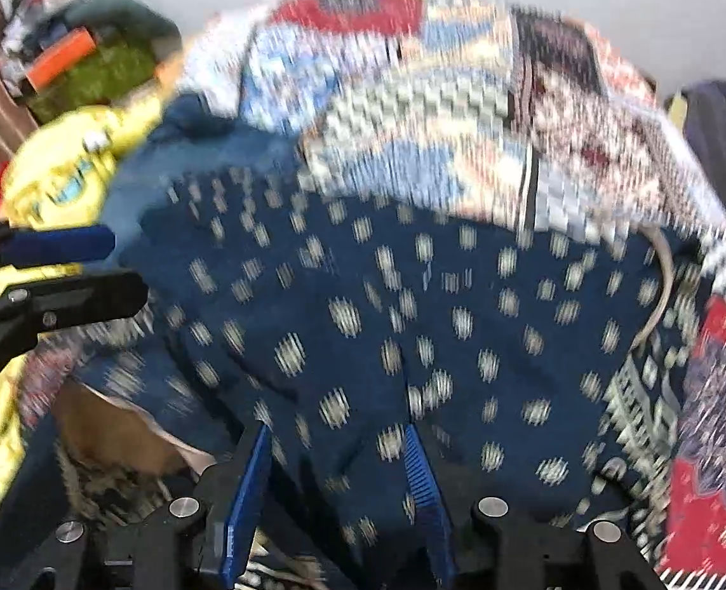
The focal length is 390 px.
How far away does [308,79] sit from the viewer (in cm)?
46.9

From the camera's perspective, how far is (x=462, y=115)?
357mm

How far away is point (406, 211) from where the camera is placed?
0.227 meters

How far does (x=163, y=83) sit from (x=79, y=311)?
1.779 feet

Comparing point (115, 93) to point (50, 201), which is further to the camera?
point (115, 93)

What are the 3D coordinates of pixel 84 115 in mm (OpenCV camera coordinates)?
(-456, -321, 485)

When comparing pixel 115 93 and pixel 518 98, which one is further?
pixel 115 93

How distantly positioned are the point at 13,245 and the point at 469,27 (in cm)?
57.5

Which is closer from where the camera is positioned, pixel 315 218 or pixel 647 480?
pixel 647 480

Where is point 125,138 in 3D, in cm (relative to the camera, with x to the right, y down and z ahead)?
(-31.6, -22.4, 43.2)

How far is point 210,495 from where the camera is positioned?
75 millimetres

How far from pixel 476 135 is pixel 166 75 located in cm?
46.5

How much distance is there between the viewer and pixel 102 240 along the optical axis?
0.145 m

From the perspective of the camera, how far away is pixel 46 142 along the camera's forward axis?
407 mm

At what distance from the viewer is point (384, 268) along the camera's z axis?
0.206 meters

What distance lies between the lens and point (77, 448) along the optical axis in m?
0.195

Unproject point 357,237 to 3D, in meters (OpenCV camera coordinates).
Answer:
(-0.003, -0.032, 0.220)

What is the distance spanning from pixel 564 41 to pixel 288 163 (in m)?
0.437

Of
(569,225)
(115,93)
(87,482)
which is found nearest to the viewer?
(87,482)

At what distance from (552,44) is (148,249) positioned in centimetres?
54.7

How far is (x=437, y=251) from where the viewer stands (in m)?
0.207

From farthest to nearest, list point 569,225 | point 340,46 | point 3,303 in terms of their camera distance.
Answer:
point 340,46
point 569,225
point 3,303

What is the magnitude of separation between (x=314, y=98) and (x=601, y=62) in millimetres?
429
